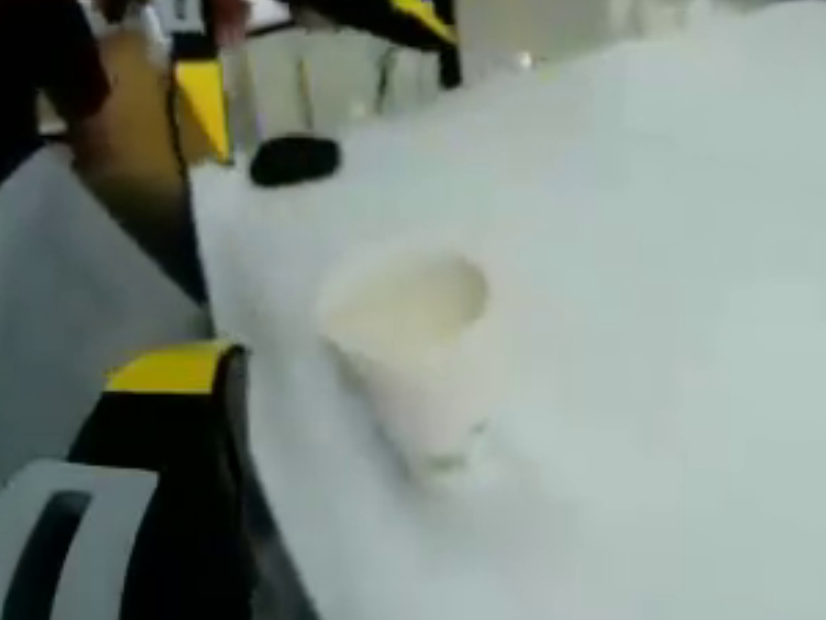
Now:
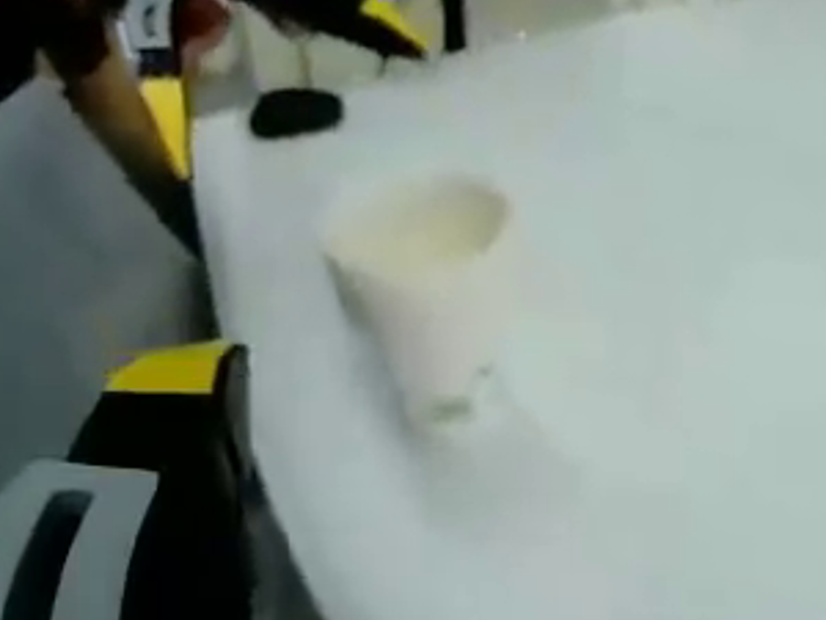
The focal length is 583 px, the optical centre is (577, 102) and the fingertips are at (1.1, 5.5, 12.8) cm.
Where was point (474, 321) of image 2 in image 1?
[468, 388]
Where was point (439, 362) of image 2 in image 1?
[434, 427]
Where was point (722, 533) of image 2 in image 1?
[715, 559]
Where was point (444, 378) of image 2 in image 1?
[440, 439]
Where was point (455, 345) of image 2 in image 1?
[450, 411]
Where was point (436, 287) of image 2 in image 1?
[429, 363]
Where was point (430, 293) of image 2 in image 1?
[423, 369]
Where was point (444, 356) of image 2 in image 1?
[439, 421]
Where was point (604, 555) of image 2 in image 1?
[596, 588]
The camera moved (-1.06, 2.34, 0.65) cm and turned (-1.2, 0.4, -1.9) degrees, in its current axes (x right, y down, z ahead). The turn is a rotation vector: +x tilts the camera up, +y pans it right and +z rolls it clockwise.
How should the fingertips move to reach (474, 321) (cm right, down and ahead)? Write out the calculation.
In image 1: (468, 388)
Lens distortion: too large to triangulate
Estimated depth ≈ 20.7 cm
Right of the camera ≈ -3.9 cm
Down from the camera ≈ 8.3 cm
Offset = (right, down, depth) - fingertips = (-3.9, 8.3, 20.7) - (1.1, 5.5, 12.8) = (-5.0, 2.8, 7.9) cm
Would the fingertips close on that exact spot? no
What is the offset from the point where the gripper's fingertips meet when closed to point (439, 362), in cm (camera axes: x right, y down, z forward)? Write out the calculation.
In image 1: (434, 427)
Lens distortion: too large to triangulate
Estimated depth ≈ 20.7 cm
Right of the camera ≈ -5.4 cm
Down from the camera ≈ 10.1 cm
Offset = (right, down, depth) - fingertips = (-5.4, 10.1, 20.7) - (1.1, 5.5, 12.8) = (-6.5, 4.6, 7.9) cm
Would the fingertips close on that exact spot? no
